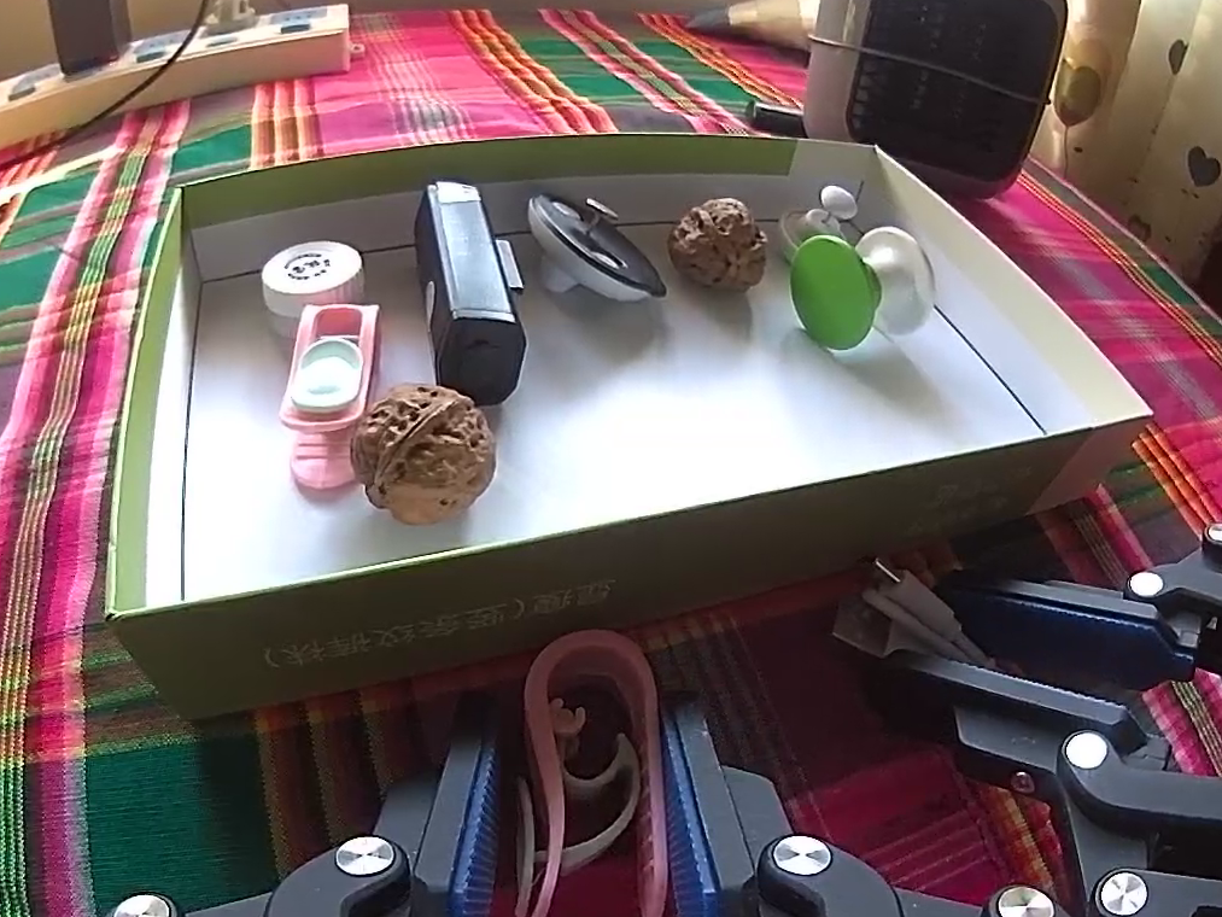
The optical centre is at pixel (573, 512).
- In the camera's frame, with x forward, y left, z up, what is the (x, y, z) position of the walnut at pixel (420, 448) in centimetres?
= 13.5, 2.9, 1.4
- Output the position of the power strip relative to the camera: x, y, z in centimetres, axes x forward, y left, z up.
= 30.8, 15.2, 25.0
